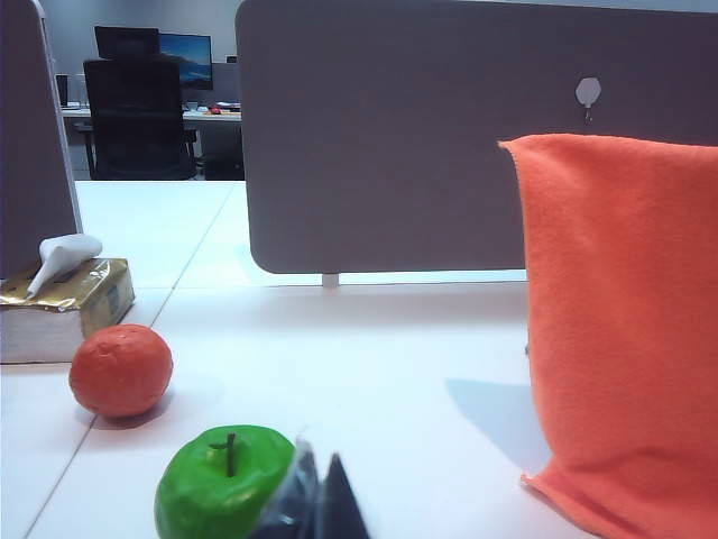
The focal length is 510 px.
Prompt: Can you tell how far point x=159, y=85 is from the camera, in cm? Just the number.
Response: 313.5

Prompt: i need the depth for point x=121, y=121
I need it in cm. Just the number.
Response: 314.7

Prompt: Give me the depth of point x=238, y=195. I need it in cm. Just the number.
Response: 119.6

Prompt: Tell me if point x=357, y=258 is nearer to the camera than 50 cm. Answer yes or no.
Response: no

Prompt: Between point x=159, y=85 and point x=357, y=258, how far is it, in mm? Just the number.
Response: 2994

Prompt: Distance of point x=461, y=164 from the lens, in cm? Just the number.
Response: 63.1

